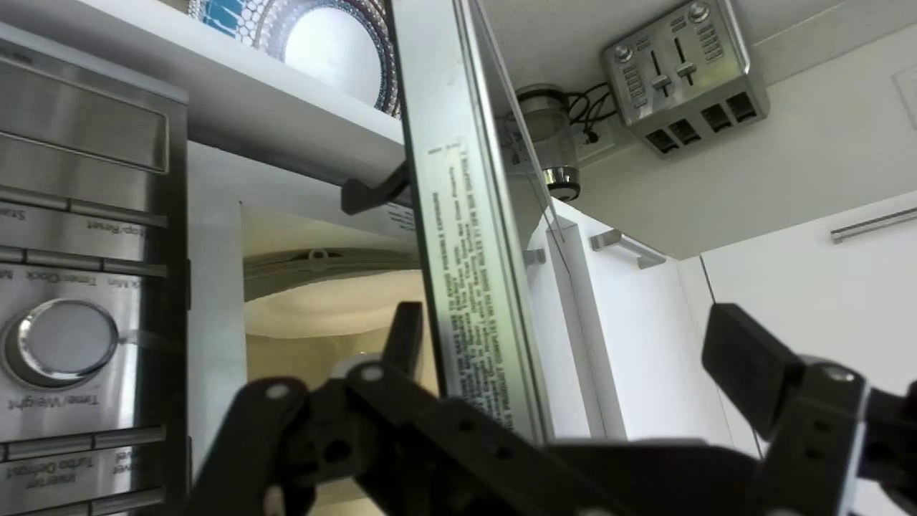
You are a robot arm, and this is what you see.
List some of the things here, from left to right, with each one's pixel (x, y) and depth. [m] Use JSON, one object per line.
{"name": "stainless steel microwave", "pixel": [94, 279], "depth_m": 0.192}
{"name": "white cabinet", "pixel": [245, 99], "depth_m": 0.279}
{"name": "patterned plate", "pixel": [346, 45], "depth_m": 0.775}
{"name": "black power cord", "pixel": [589, 115], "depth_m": 1.256}
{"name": "white cabinet", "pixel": [642, 339], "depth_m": 0.636}
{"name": "white cabinet", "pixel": [850, 302], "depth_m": 0.773}

